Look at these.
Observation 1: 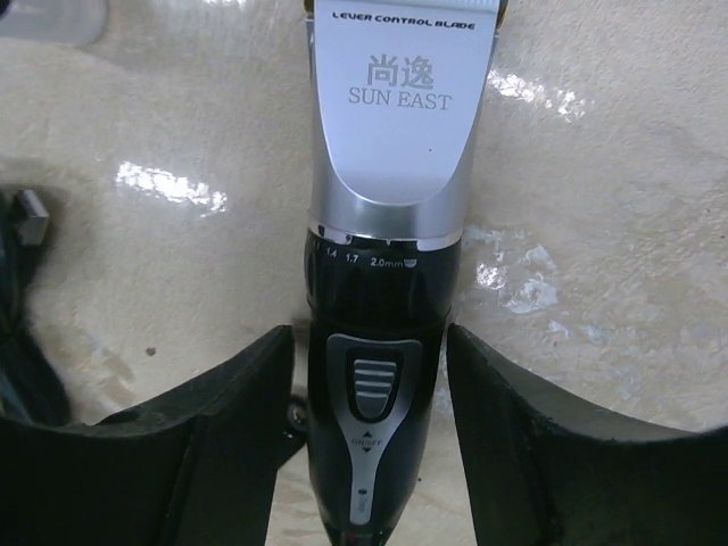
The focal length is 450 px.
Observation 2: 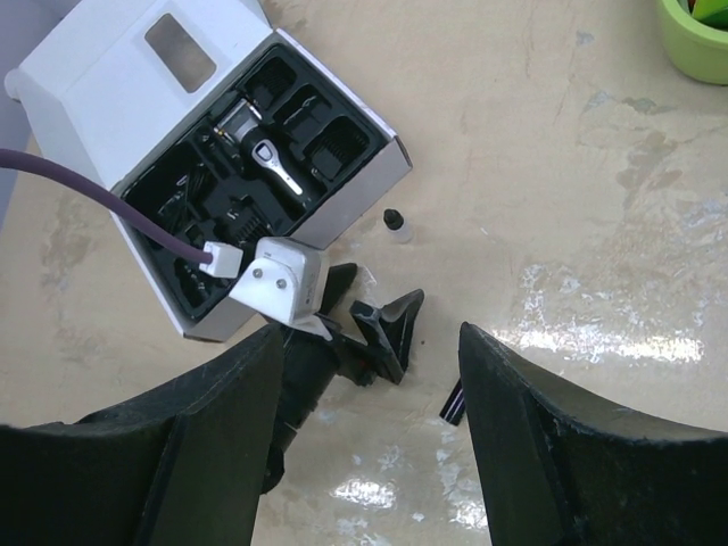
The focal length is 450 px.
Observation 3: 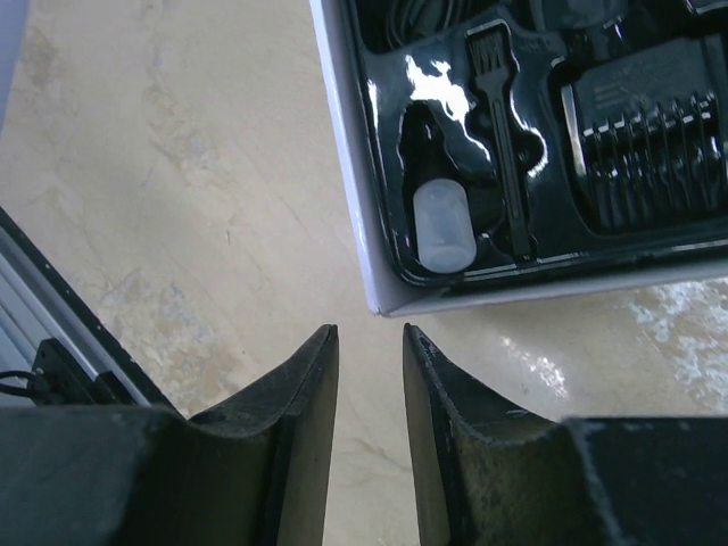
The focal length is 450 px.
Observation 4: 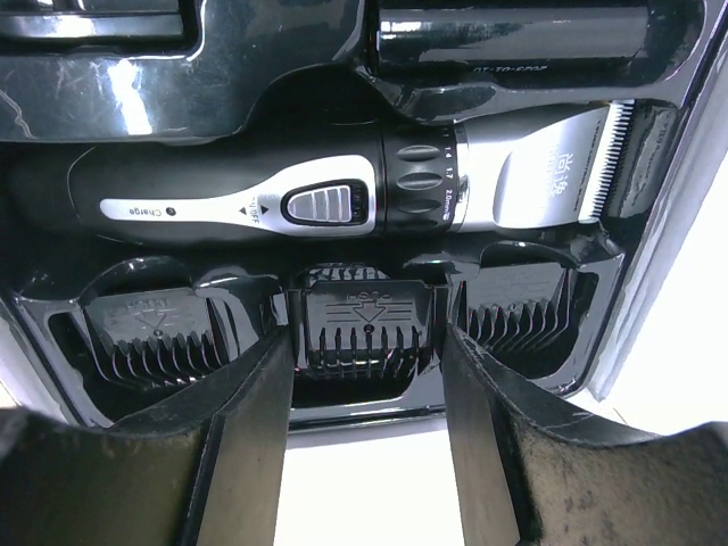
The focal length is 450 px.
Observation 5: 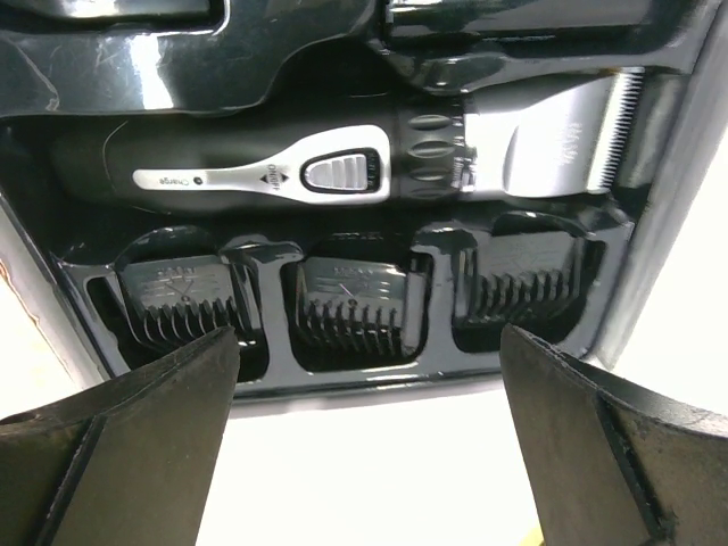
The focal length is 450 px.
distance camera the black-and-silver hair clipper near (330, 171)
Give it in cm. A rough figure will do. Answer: Somewhere near 13 cm.
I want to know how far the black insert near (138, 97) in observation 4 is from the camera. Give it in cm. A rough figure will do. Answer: It's roughly 10 cm from the lens.
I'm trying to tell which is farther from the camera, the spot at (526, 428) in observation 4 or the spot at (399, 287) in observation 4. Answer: It would be the spot at (399, 287) in observation 4.
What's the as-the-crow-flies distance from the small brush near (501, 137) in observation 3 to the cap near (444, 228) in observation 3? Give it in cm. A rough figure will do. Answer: I get 4 cm.
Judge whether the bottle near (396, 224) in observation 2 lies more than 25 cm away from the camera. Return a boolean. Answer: true
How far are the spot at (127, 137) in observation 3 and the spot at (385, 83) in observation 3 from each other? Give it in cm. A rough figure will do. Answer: Straight line: 25 cm.
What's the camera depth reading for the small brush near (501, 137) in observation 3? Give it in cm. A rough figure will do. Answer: Close to 16 cm.
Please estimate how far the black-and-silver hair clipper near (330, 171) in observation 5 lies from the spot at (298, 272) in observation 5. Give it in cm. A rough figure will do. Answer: My estimate is 4 cm.
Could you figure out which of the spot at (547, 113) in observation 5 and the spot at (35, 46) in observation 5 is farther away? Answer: The spot at (547, 113) in observation 5 is the more distant one.
